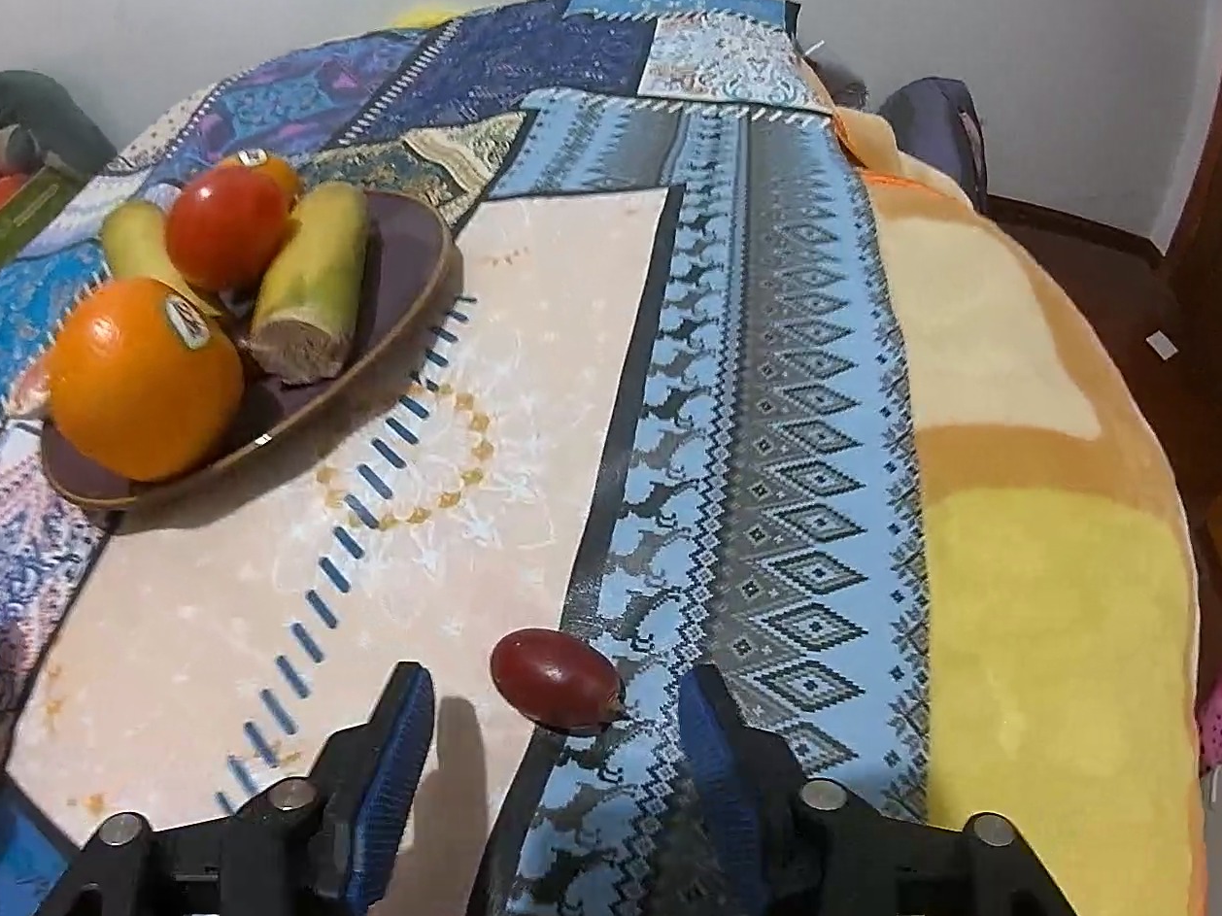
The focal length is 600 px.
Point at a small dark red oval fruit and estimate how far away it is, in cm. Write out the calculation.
Position in the image: (558, 679)
Opposite edges: (491, 655), (622, 707)
Apparent span = sqrt((622 - 491)^2 + (707 - 655)^2) = 141 px
True span: about 3.0 cm
Depth = focal length * true span / apparent span = 600 * 3.0 / 141 = 12.8 cm
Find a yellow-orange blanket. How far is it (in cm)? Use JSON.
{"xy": [1056, 524], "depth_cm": 12.8}
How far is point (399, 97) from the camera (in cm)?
36.4
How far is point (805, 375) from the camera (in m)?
0.163
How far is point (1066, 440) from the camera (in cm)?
14.0
